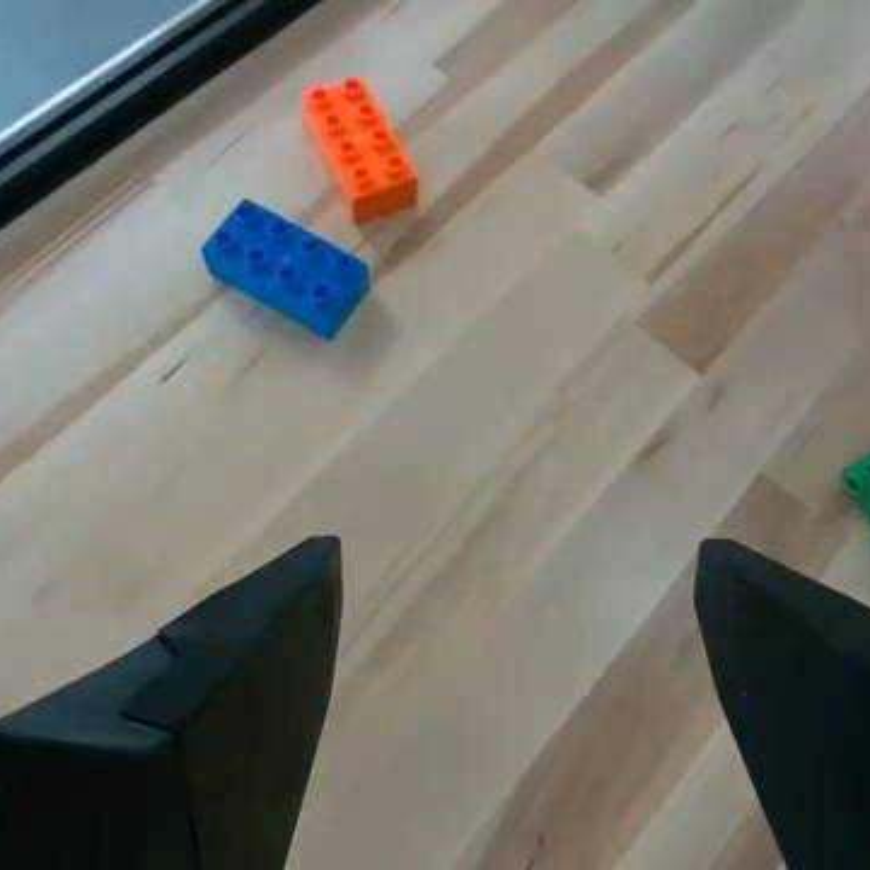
Okay, and how long is the blue block at (x=276, y=262)?
around 6.6 centimetres
From this photo, how wide is the blue block at (x=276, y=262)?
around 3.4 centimetres
Give me the range from the camera to the blue block at (x=276, y=262).
around 32.6 centimetres
